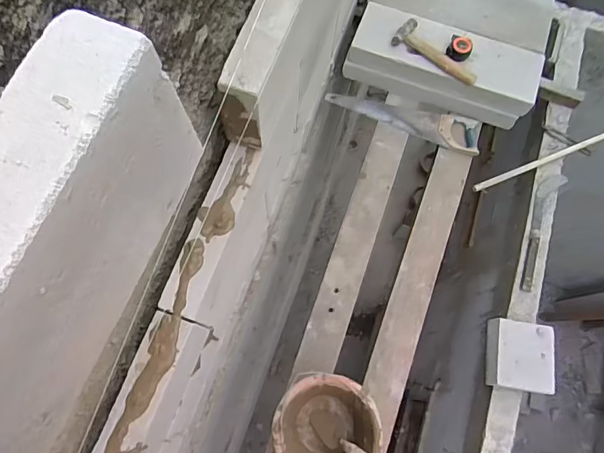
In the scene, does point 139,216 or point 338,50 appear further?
point 338,50

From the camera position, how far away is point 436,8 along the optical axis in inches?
60.18

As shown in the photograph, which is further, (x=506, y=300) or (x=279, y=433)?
(x=506, y=300)

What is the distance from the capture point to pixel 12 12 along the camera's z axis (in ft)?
1.249

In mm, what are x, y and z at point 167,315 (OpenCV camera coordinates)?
(-249, 164, 830)

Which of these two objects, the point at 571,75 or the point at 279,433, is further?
the point at 571,75

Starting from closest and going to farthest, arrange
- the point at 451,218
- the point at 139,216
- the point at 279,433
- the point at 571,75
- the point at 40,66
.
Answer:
the point at 40,66 → the point at 139,216 → the point at 279,433 → the point at 451,218 → the point at 571,75

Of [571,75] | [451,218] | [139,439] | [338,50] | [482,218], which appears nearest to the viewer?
[139,439]

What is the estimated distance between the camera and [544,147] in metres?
1.666

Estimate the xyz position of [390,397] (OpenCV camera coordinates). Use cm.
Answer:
(25.3, 48.8, 127.8)

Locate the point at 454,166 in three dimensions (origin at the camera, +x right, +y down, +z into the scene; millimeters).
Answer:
(498, -197, 1460)

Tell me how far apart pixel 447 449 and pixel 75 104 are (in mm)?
1828

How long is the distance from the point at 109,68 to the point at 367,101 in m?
1.412

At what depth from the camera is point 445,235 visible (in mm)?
1401

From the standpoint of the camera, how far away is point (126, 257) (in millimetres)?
430

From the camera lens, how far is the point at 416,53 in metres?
1.450

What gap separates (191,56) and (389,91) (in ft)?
3.161

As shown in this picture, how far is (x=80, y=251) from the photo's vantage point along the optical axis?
346 mm

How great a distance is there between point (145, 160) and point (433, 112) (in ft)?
4.509

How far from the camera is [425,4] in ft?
5.087

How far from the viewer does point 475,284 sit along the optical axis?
6.410 feet

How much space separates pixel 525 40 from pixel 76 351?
5.109ft

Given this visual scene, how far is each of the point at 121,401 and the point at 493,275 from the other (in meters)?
1.460
